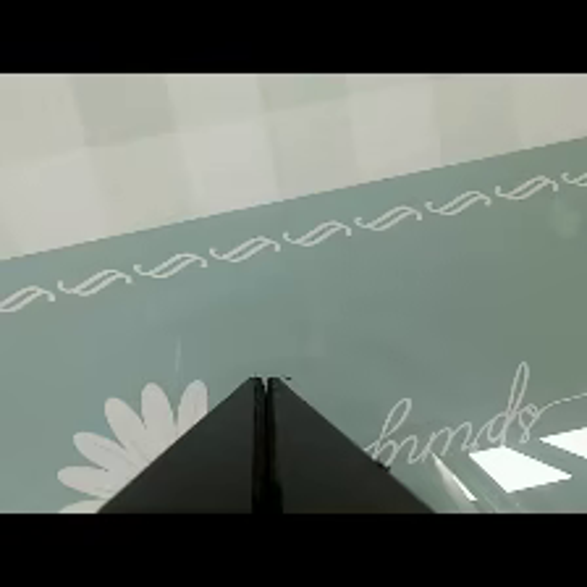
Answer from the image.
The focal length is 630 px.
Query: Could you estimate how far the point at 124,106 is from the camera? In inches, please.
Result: 10.6 inches
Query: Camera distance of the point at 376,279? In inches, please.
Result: 12.0 inches
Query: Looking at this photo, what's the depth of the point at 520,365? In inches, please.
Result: 12.8 inches
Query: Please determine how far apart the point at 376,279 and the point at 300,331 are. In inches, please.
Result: 1.8 inches
